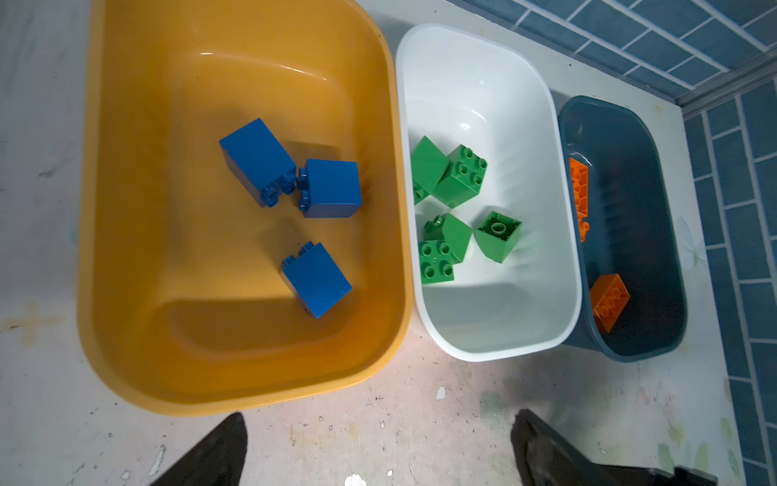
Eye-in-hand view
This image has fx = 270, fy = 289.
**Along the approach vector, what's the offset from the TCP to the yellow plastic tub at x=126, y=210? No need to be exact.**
About 3 inches.

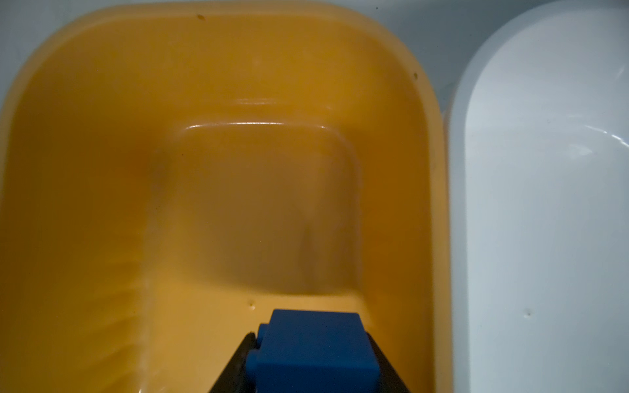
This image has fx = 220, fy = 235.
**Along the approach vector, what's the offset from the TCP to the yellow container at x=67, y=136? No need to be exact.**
About 2 inches.

